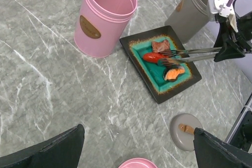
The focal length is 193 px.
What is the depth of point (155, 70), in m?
0.56
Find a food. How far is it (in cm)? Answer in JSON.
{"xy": [154, 57], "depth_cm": 54.2}
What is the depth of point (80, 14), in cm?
39.7
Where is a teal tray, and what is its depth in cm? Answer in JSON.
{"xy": [142, 69], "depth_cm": 52.5}
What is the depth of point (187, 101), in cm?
59.1
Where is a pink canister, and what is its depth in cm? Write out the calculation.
Pixel: (105, 24)
Edge pixels: (79, 16), (126, 26)
Size in pixels = √((126 − 79)² + (26 − 16)²) = 48 px
True size ≈ 9.6 cm
Depth = focal length × true size / size in pixels = 193 × 9.6 / 48 = 38.6 cm
